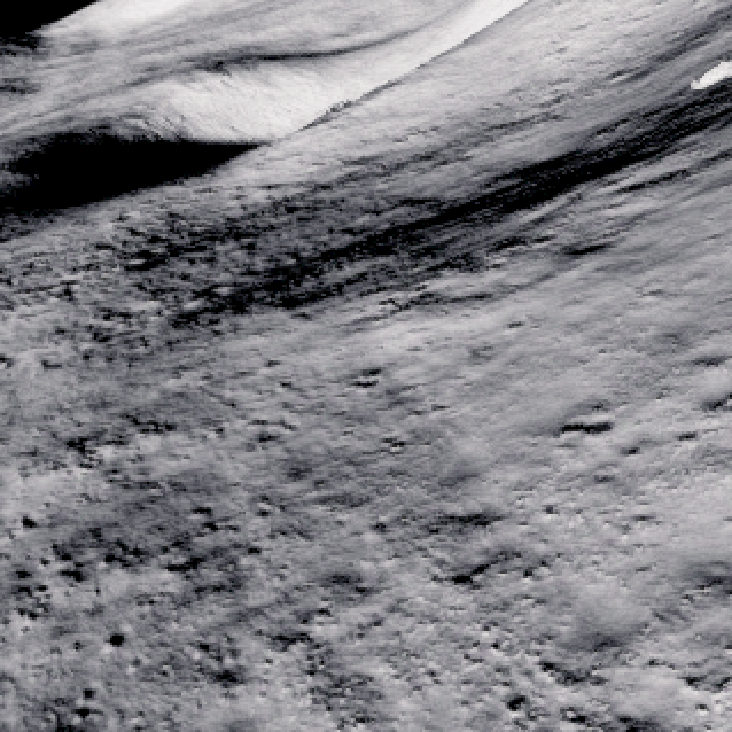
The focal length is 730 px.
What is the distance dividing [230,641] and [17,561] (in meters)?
7.62

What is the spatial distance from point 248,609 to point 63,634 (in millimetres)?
3960

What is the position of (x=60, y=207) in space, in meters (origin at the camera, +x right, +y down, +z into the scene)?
(-26.61, -14.01, 69.55)

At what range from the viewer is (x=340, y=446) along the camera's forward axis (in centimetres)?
1440

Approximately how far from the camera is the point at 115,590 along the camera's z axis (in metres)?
13.7

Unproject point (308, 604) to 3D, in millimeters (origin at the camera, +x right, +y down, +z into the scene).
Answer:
(-781, 3506, 10834)

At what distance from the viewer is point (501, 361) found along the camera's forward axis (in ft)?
45.9

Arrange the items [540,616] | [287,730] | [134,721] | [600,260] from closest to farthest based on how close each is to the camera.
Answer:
1. [540,616]
2. [287,730]
3. [134,721]
4. [600,260]

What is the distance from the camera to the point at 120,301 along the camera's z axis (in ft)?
115

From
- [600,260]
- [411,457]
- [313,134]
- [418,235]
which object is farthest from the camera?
[313,134]

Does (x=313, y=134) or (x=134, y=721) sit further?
(x=313, y=134)

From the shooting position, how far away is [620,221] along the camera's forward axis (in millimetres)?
16760

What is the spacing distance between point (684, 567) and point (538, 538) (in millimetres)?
2100

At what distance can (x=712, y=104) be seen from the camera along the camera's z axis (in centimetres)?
2161

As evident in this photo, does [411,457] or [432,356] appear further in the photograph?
[432,356]

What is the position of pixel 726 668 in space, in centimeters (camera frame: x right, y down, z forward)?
(353, 296, 673)

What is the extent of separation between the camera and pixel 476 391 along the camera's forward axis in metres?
13.6

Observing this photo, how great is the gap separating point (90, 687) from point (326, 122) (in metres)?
50.1

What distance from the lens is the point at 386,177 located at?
131 feet

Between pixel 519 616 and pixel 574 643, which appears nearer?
pixel 574 643

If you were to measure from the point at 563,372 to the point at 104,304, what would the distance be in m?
28.1

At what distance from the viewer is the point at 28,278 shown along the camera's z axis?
45.5 metres

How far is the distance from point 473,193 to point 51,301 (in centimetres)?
2300
